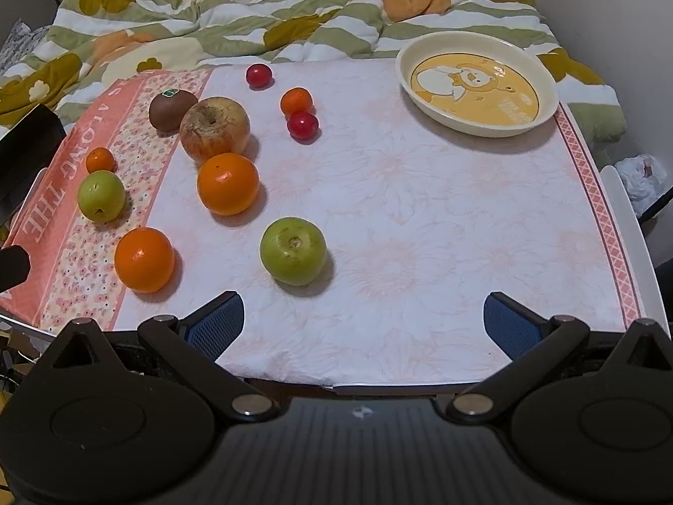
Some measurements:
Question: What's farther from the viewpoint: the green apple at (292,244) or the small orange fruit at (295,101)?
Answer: The small orange fruit.

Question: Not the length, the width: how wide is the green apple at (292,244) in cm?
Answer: 5.1 centimeters.

